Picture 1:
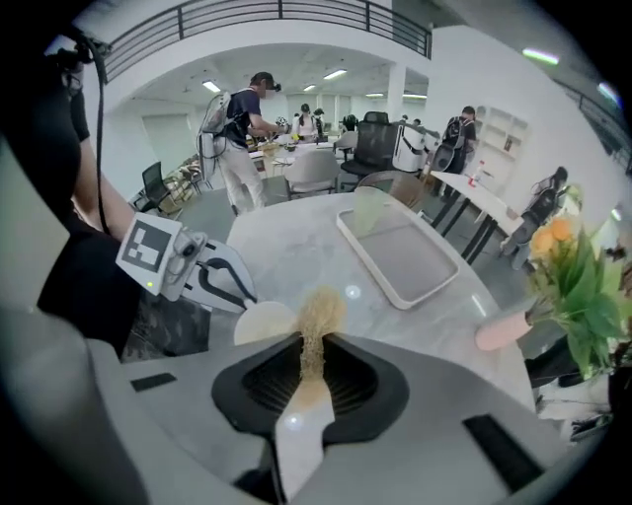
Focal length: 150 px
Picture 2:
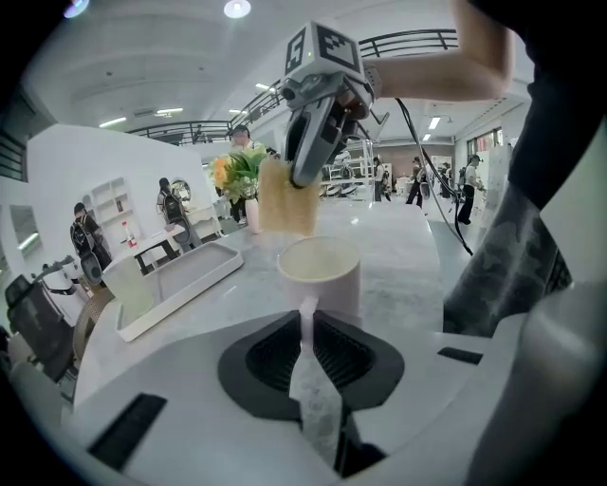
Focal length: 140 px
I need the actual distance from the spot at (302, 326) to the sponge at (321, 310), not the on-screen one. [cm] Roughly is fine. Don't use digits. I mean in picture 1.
Two centimetres

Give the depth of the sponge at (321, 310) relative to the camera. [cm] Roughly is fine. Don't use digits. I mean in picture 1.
Eleven centimetres

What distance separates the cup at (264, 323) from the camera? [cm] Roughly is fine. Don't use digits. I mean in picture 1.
Seventeen centimetres

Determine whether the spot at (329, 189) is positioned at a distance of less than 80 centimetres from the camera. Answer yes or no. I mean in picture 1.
No

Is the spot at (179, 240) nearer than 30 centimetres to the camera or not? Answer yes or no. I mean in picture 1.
Yes

